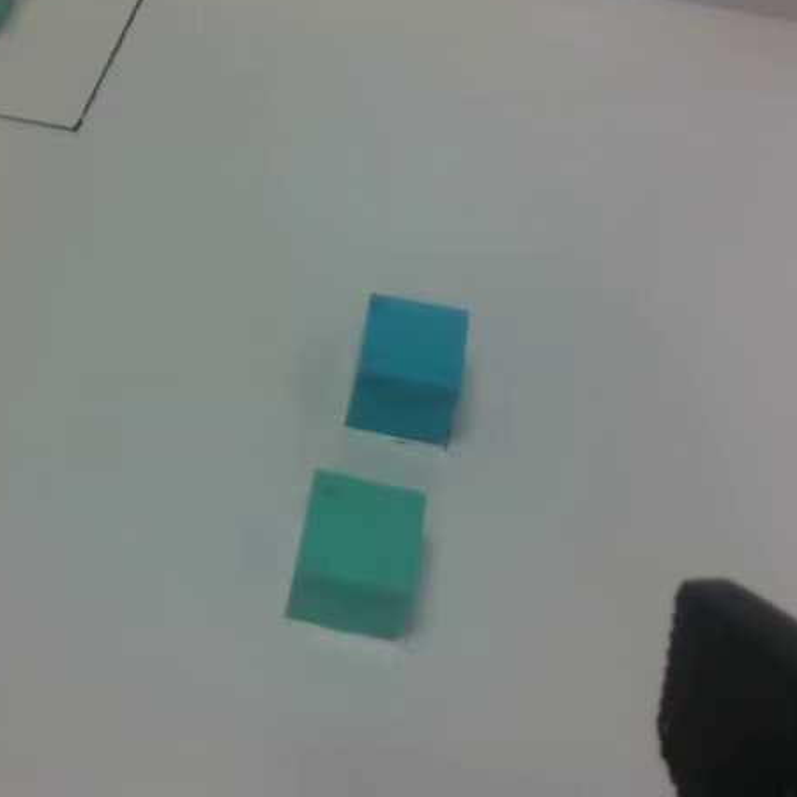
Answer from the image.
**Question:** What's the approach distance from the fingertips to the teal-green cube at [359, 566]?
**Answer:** Around 19.5 centimetres to go.

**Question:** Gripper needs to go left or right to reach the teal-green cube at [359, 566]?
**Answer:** I'd say right.

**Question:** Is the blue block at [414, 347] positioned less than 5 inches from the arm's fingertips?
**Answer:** no

